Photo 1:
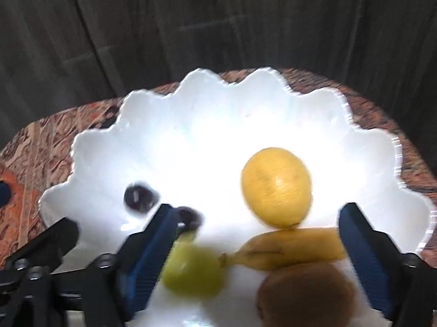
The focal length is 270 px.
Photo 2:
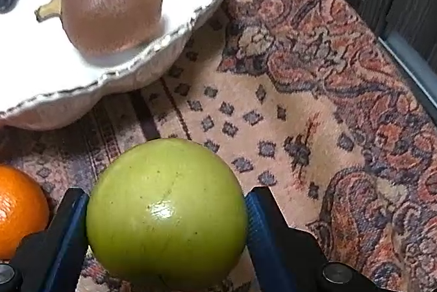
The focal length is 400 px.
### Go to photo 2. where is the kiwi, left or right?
left

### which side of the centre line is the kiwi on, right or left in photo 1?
right

